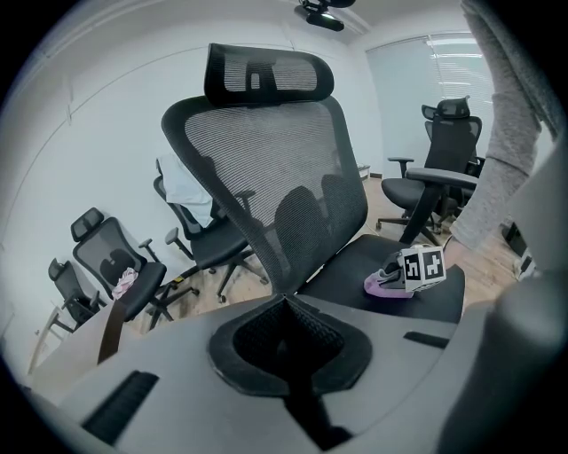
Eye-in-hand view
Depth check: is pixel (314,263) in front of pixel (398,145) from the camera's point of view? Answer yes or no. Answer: yes
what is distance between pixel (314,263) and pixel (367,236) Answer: The 3D distance between pixel (314,263) and pixel (367,236) comes to 0.309 m.
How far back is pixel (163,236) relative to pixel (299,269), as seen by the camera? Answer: Pixel (163,236) sits deeper in the scene than pixel (299,269), by 0.656 m.
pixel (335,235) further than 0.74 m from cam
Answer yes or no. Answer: no
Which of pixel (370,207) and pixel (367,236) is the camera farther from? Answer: Comparing pixel (367,236) and pixel (370,207), the more distant object is pixel (370,207).
